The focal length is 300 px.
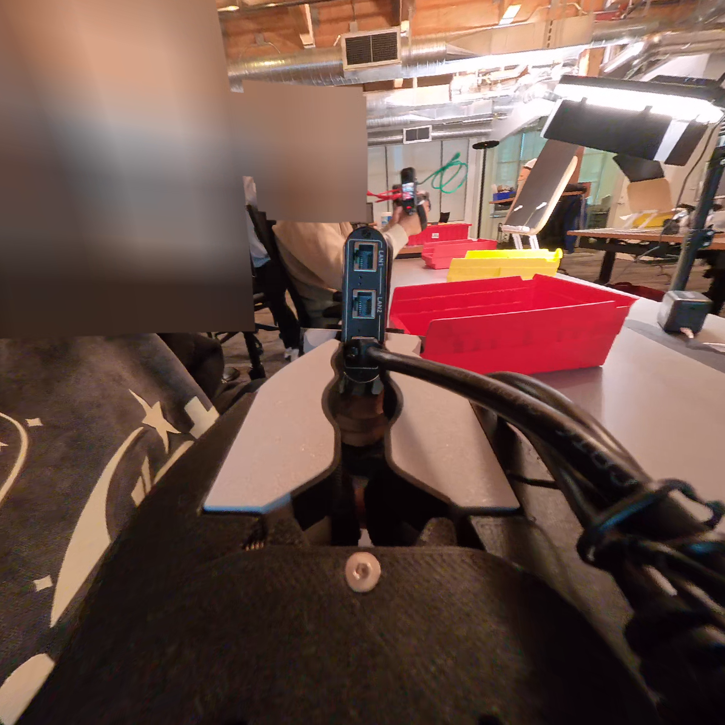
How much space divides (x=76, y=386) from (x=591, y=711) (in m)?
0.294

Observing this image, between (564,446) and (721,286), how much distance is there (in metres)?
2.872

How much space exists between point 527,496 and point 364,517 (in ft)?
0.650

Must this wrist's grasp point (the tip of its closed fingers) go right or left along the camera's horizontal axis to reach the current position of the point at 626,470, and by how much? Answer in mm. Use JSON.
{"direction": "right", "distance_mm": 42}

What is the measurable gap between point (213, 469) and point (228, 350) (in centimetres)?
281.2

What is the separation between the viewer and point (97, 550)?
0.564ft

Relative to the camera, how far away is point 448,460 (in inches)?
2.91

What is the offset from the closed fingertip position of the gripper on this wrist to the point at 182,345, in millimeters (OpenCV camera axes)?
(-207, -11, 207)

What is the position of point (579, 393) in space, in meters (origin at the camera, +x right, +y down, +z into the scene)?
(0.278, 0.040, 0.389)

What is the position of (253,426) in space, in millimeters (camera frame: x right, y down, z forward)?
(-30, 17, 83)

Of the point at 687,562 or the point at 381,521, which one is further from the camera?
the point at 381,521

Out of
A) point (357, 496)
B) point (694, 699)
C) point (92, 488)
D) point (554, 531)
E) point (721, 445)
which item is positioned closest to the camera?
point (694, 699)

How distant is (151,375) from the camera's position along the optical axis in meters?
0.281

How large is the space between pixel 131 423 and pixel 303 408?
0.222 m

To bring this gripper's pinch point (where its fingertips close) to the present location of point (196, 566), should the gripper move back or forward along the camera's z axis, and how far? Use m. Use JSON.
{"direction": "back", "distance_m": 0.091}

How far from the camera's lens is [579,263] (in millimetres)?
4830

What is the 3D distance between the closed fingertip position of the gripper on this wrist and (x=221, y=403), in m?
0.285

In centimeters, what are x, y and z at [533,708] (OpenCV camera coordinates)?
(2.1, 4.3, 3.8)

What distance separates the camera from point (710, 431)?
0.311 metres

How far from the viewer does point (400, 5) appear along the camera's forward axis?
3.392 metres

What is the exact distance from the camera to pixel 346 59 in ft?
11.785

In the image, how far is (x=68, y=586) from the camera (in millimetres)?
155

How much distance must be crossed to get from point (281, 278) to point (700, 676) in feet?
3.831

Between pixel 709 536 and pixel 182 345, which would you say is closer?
pixel 709 536

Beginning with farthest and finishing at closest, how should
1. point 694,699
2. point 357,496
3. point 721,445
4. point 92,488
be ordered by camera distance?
point 721,445
point 357,496
point 92,488
point 694,699

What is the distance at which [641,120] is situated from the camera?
583 millimetres

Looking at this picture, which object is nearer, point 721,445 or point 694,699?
point 694,699
